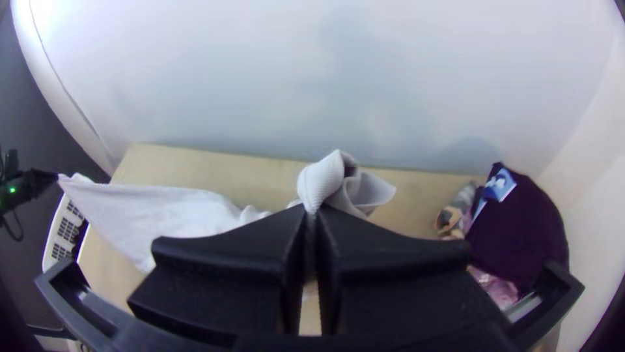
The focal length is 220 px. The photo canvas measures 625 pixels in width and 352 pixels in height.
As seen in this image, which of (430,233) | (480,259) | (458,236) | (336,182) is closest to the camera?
(336,182)

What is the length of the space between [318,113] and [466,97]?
307 millimetres

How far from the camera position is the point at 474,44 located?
27.3 cm

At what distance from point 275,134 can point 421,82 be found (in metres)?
0.336

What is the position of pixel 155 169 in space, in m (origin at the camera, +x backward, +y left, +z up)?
(-0.534, 0.461, -0.058)

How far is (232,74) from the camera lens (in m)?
0.398

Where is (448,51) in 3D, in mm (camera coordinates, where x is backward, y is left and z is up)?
(-298, -227, 163)

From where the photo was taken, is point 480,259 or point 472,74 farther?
point 472,74

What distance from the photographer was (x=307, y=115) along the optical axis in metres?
0.457

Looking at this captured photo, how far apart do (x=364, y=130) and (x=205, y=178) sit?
39.1cm

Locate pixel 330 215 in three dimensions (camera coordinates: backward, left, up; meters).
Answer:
(-0.080, -0.006, -0.024)

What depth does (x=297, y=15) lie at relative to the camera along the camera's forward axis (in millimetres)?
299

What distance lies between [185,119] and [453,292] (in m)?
0.612

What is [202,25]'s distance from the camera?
12.41 inches

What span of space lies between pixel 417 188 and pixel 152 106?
69.1cm

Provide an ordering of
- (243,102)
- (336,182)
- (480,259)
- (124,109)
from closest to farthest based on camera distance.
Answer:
(336,182) < (480,259) < (243,102) < (124,109)

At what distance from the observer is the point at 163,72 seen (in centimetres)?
39.9

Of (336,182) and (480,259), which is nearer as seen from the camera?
(336,182)

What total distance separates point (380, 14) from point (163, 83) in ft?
1.577

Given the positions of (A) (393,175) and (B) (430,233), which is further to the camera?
(A) (393,175)

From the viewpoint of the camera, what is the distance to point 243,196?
18.26 inches

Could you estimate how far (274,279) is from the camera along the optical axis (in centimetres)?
3.7

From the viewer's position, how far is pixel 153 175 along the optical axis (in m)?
0.521
